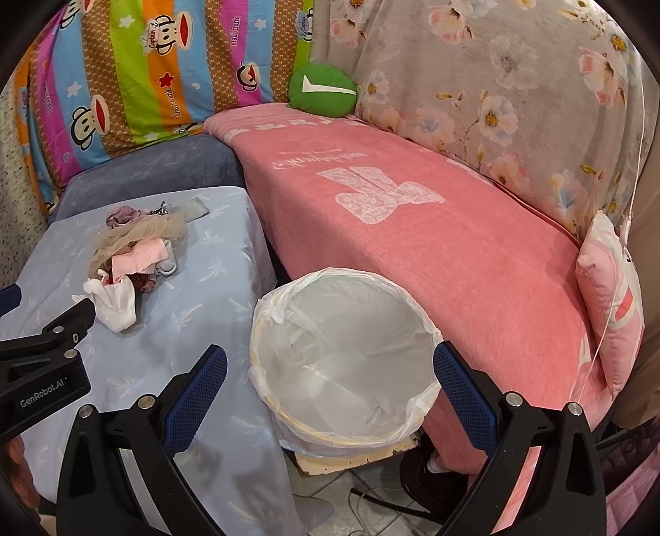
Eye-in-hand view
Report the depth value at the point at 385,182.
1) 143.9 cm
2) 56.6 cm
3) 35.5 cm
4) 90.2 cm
2
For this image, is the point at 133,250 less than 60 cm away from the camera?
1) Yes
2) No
1
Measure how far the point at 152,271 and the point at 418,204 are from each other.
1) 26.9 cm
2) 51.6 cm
2
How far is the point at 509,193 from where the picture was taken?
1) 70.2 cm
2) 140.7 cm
1
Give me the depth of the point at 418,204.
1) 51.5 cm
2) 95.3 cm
1
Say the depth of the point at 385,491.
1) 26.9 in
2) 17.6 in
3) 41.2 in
1
